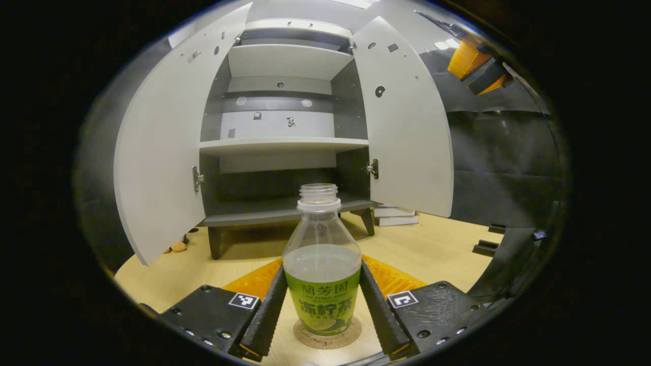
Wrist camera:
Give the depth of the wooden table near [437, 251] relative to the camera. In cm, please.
33.1 centimeters

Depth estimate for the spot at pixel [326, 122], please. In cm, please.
66.4 centimeters

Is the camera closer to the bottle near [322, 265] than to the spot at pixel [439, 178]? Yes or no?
yes

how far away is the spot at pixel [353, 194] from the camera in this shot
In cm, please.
54.1 centimeters

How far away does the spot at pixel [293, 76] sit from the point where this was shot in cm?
58.1 centimeters

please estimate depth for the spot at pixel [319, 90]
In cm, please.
63.4 centimeters

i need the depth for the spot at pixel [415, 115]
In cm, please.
27.4 centimeters

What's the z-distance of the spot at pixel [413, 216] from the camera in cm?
53.6 centimeters

